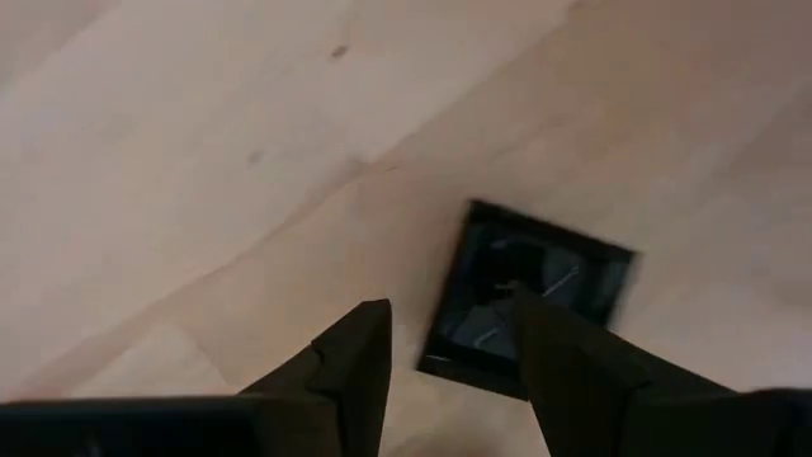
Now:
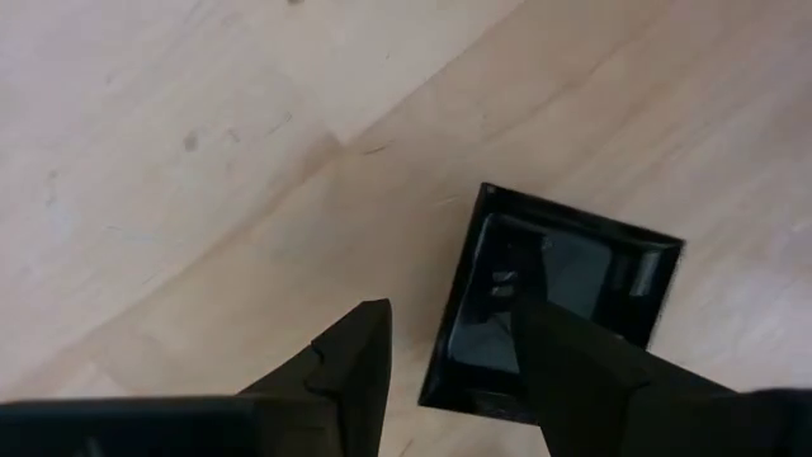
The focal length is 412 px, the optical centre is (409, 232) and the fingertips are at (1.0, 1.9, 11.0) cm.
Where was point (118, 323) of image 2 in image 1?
[188, 292]
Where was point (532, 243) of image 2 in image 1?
[512, 247]
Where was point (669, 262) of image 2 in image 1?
[623, 269]
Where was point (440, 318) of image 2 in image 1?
[435, 306]
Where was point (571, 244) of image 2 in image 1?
[546, 250]
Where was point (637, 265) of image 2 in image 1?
[600, 271]
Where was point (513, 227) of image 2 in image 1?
[497, 235]
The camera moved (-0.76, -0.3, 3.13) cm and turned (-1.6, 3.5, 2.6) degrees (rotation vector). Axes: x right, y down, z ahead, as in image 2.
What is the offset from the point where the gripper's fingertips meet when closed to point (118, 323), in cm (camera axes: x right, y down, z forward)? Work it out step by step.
Same point in image 1: (188, 292)
Lens distortion: small
With the camera's turn undone = (188, 292) rotated by (1.6, -3.5, -2.6) degrees = (158, 293)
Parallax in x = 158 - 118 = 40 px
Pixels from centre = 158 - 409 = -251 px
Depth = (focal length * move right - pixels from centre * move ahead) / parallax = (412 * (-0.76) - (-251) * 3.13) / 40 = (-313.12 - (-785.63)) / 40 = 472.51 / 40 = 11.8 cm
Right of the camera = (x - centre x) * depth / focal length = (118 - 409) * 11.8 / 412 = -8.3 cm
Down from the camera = (y - centre y) * depth / focal length = (323 - 232) * 11.8 / 412 = 2.6 cm
Offset = (right, down, depth) - fingertips = (-8.3, 2.6, 11.8) - (1.0, 1.9, 11.0) = (-9.3, 0.7, 0.8) cm
Is that point where the fingertips would close? no
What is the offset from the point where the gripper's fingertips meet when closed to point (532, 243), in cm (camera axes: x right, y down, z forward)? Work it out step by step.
Same point in image 1: (512, 247)
Lens distortion: small
With the camera's turn undone = (512, 247) rotated by (1.6, -3.5, -2.6) degrees = (486, 231)
Parallax in x = 486 - 532 = -46 px
Pixels from centre = 486 - 409 = 77 px
Depth = (focal length * move right - pixels from centre * move ahead) / parallax = (412 * (-0.76) - 77 * 3.13) / (-46) = (-313.12 - 241.01) / (-46) = -554.13 / (-46) = 12.0 cm
Right of the camera = (x - centre x) * depth / focal length = (532 - 409) * 12.0 / 412 = 3.6 cm
Down from the camera = (y - centre y) * depth / focal length = (243 - 232) * 12.0 / 412 = 0.3 cm
Offset = (right, down, depth) - fingertips = (3.6, 0.3, 12.0) - (1.0, 1.9, 11.0) = (2.6, -1.6, 1.0) cm
Is that point where the fingertips would close? no
